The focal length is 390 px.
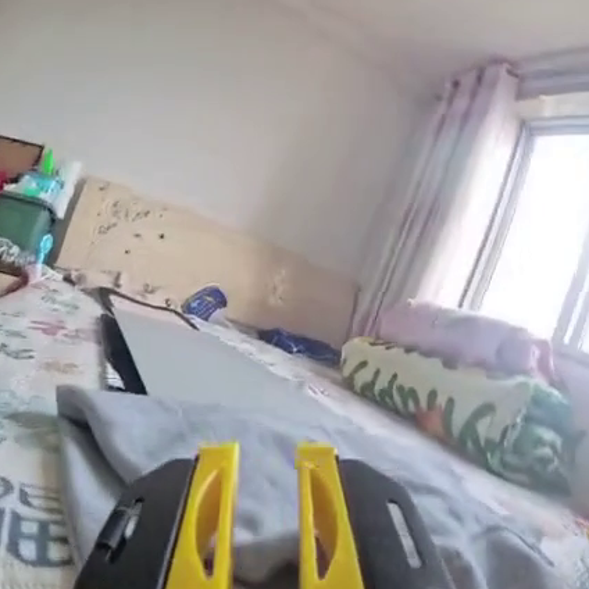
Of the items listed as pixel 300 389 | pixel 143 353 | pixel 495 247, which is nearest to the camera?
pixel 143 353

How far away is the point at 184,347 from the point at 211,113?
8.238 feet

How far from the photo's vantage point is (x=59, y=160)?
2.673m

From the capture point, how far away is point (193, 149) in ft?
10.267

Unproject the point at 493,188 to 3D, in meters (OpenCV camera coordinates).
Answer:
(1.611, -0.977, 3.079)

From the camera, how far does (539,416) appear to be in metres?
1.447

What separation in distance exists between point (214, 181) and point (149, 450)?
307.9 cm

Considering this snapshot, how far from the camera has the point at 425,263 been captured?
9.753 ft

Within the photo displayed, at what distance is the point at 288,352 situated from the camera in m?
2.881

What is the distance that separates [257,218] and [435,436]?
238.7 centimetres

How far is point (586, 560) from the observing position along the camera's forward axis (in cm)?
70.1

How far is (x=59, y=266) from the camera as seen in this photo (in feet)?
8.695

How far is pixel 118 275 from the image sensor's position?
2629mm

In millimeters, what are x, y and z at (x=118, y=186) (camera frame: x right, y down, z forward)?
(-1296, -896, 2867)

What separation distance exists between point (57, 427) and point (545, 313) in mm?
2904

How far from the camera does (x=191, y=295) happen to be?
3.114 meters

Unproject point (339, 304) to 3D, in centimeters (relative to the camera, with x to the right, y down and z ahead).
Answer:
(42.6, 8.9, 376.7)

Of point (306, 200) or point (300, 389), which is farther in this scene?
point (306, 200)

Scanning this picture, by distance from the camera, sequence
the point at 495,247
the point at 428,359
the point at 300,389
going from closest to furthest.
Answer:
1. the point at 300,389
2. the point at 428,359
3. the point at 495,247

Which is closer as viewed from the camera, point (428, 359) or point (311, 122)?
point (428, 359)

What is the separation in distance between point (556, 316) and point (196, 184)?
2817mm

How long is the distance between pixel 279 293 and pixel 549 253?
2203 mm

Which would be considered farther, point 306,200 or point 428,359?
point 306,200
